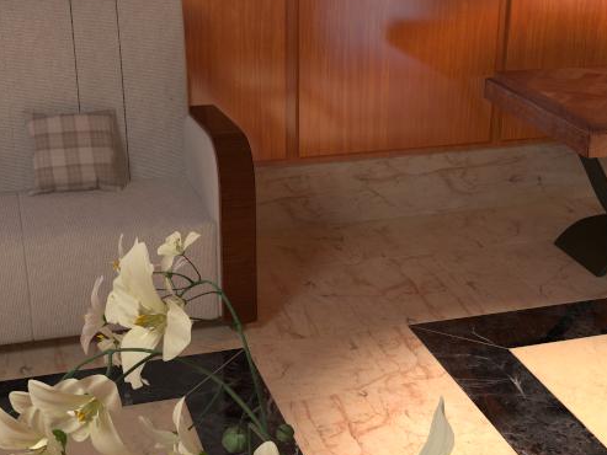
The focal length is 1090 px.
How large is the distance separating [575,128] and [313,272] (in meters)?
1.00

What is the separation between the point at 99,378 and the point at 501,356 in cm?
240

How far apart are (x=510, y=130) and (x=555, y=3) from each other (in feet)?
1.64

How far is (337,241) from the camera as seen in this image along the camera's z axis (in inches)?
155

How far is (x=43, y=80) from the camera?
3.25m

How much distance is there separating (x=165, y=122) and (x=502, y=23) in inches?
53.7

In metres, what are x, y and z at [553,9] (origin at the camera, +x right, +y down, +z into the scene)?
(0.92, -0.80, 3.98)

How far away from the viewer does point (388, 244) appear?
391cm

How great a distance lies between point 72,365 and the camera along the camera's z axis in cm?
307

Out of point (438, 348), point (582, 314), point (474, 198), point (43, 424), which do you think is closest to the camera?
point (43, 424)

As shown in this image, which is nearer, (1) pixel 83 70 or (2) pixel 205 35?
(1) pixel 83 70

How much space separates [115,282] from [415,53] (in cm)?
298

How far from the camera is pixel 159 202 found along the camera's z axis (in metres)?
3.18

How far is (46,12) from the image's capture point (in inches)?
127

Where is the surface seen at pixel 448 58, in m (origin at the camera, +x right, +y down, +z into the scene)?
(0.53, -0.61, 3.94)

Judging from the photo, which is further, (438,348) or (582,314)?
(582,314)

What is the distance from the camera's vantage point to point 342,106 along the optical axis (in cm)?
388

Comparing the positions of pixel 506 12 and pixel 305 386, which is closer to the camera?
pixel 305 386

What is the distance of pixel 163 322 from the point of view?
1003mm

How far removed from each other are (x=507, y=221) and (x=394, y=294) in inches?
31.9

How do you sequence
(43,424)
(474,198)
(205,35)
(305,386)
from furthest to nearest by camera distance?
(474,198), (205,35), (305,386), (43,424)

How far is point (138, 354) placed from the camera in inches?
40.1

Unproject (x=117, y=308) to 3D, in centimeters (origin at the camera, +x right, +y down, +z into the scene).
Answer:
(-18, 8, 105)
